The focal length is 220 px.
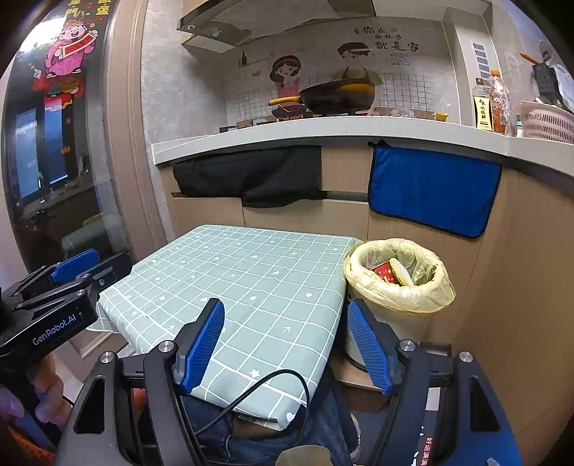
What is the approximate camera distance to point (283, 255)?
577mm

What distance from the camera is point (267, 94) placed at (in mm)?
1087

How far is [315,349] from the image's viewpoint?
0.304m

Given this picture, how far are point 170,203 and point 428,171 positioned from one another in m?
1.071

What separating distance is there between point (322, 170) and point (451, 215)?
1.275 ft

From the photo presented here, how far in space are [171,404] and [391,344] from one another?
0.087m

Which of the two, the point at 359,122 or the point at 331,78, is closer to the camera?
the point at 359,122

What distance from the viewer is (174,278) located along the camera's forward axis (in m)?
0.507

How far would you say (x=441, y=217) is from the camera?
48.4 centimetres

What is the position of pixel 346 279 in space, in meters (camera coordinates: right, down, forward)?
(0.133, 0.080, 0.468)

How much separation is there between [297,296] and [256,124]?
1.152 m

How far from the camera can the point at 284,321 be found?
1.196 feet

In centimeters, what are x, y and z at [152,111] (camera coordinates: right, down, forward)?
(-64.9, -64.2, 78.8)

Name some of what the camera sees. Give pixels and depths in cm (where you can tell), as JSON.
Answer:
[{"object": "red wrapper", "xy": [383, 273]}, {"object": "pale round lid", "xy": [401, 271], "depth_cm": 46.8}, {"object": "black cable", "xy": [249, 391]}]

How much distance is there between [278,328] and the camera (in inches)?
13.69

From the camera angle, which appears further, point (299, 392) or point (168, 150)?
point (168, 150)

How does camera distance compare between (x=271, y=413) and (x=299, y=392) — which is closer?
(x=271, y=413)

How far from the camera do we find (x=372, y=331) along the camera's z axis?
0.286 feet
